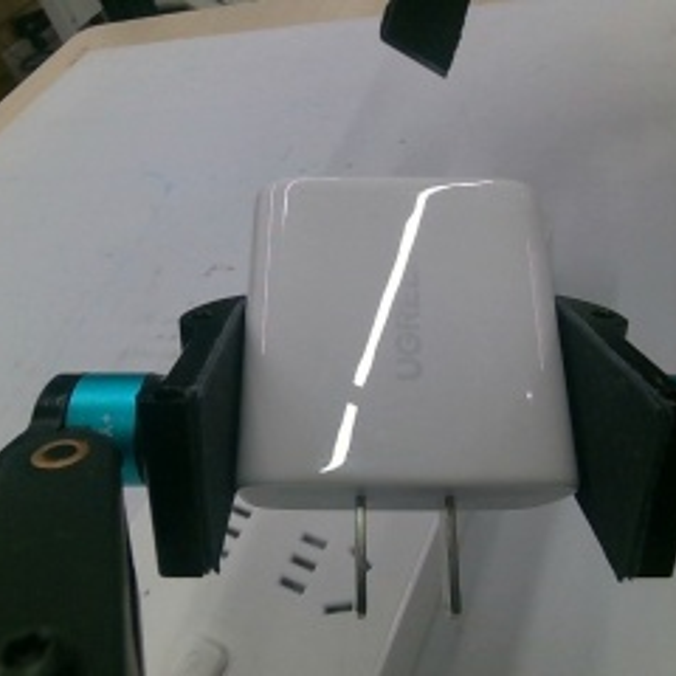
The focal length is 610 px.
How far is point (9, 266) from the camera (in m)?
0.348
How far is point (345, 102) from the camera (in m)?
0.383
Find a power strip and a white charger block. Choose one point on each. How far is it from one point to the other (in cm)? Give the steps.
Power strip: at (260, 618), depth ≈ 15.8 cm
White charger block: at (404, 407), depth ≈ 8.6 cm
Difference across the image ≈ 7.0 cm
Depth difference = 15.8 - 8.6 = 7.2 cm
Distance = sqrt(difference across the image^2 + depth difference^2) = sqrt(7.0^2 + 7.2^2) = 10.0 cm
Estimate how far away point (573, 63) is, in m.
0.355
